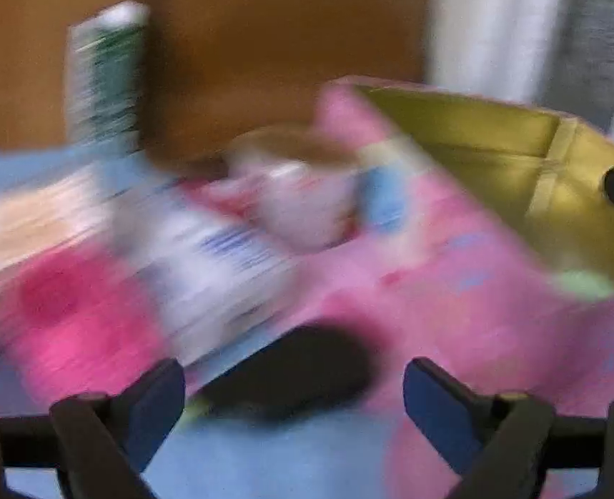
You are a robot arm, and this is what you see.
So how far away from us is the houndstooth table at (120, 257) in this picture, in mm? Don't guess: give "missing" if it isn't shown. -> missing
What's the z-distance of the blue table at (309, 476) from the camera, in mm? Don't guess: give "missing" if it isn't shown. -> 195
